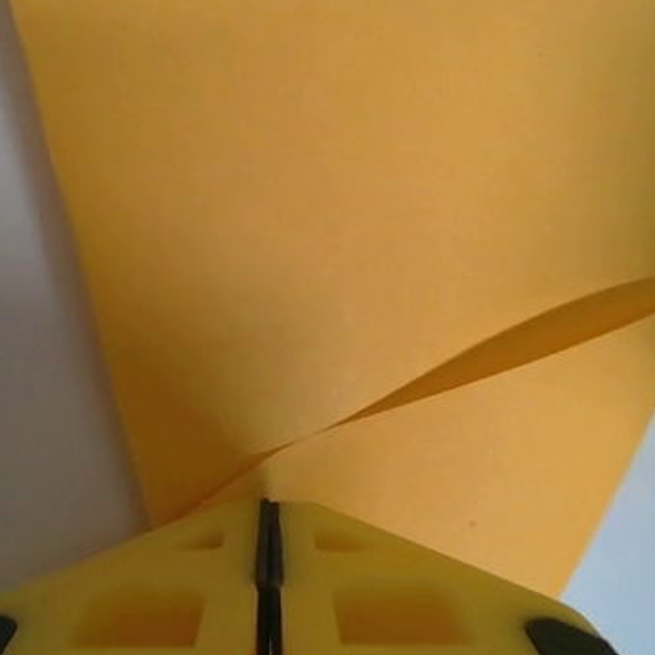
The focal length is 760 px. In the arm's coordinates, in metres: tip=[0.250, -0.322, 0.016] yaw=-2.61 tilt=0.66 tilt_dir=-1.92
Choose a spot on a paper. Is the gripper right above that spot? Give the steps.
Paper: pixel (359, 142)
Spot straight below the gripper: (259, 527)
Gap right in the picture: about 0.015 m
Gap up in the picture: about 0.049 m
Picture right, in the arm's axes = (cos(yaw), sin(yaw)) = (cos(-2.61), sin(-2.61)) = (-0.862, -0.507)
Picture up, in the arm's axes = (-sin(yaw), cos(yaw)) = (0.507, -0.862)
Move = gap right * picture right + gap up * picture up = 0.015 * (-0.862, -0.507) + 0.049 * (0.507, -0.862) = (0.012, -0.050) m
New position = tip + move = (0.250, -0.322) + (0.012, -0.050) = (0.262, -0.372) m
Distance to move = sqrt(0.012^2 + (-0.050)^2) = 0.051 m
Lined up (within 0.02 m)? 0.051 >= 0.02, so no
